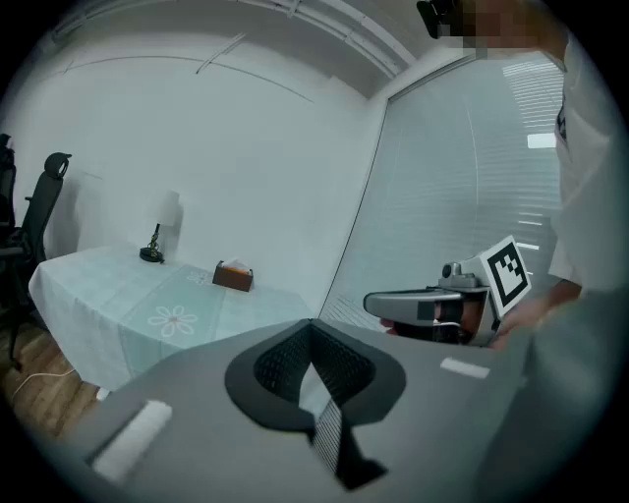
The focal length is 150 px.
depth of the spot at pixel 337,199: 1.024 meters.
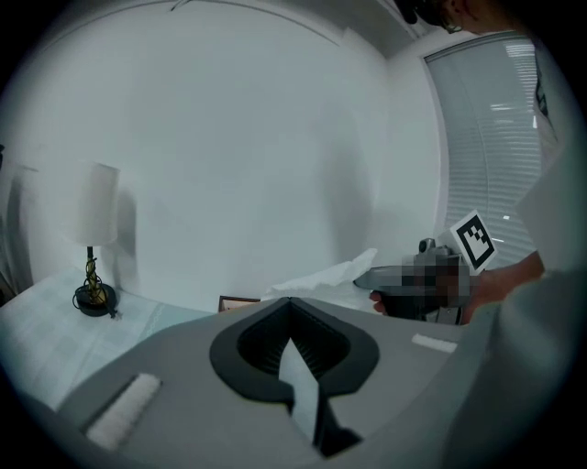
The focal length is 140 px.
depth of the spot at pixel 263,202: 0.404 meters.
